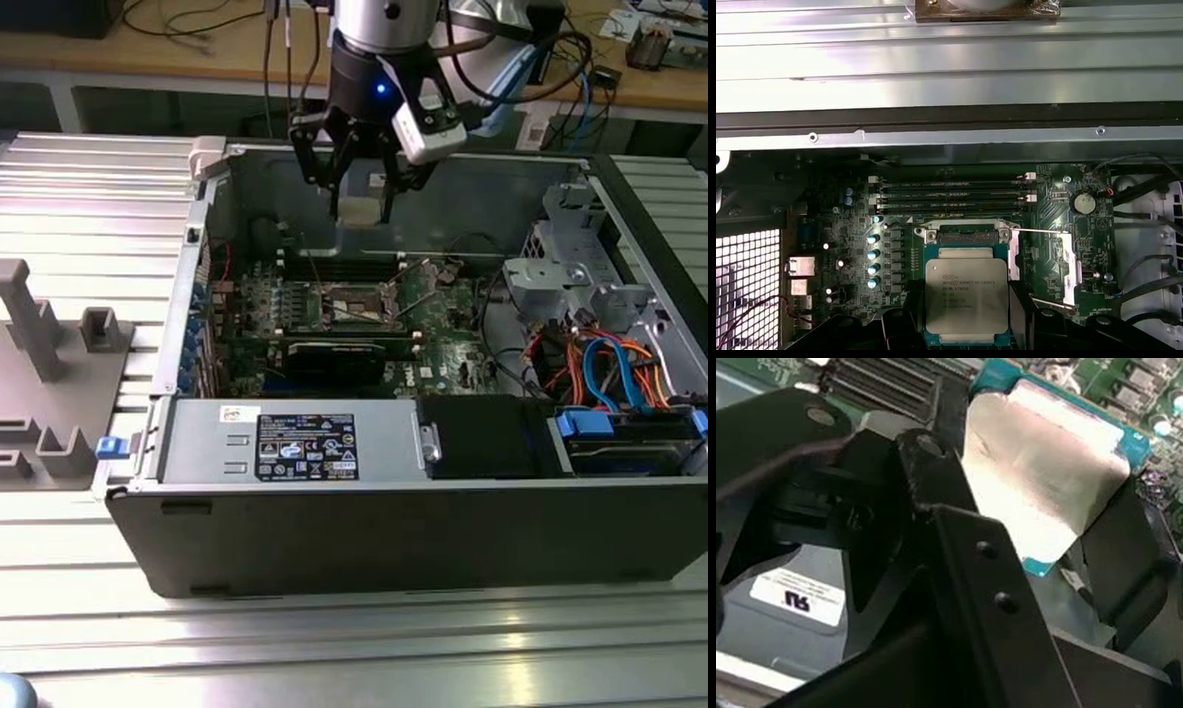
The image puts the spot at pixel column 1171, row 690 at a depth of 9.1 cm.
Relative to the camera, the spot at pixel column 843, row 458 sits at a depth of 10.6 cm.
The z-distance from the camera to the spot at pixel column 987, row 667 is 6.9 cm.
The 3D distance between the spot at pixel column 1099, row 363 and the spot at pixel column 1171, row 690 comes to 20.0 cm.
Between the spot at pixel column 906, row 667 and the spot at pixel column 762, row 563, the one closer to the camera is the spot at pixel column 906, row 667.
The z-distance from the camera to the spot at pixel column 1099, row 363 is 26.1 cm.
